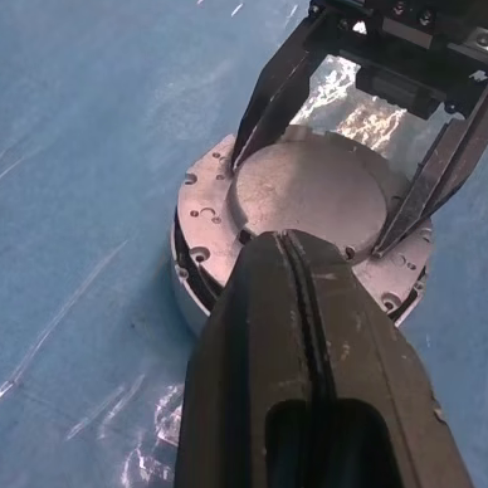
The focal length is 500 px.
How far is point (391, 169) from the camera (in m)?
0.187
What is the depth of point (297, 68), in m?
0.187
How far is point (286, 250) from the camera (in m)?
0.085
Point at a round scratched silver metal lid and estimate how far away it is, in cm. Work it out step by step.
Location: (318, 184)
Edge pixels: (173, 231), (384, 222)
Span in the image = √((384 − 173)² + (231 − 222)²) = 211 px
Real span ≈ 7.3 cm
Depth = focal length × real span ÷ span in the image = 500 × 7.3 ÷ 211 = 17.3 cm
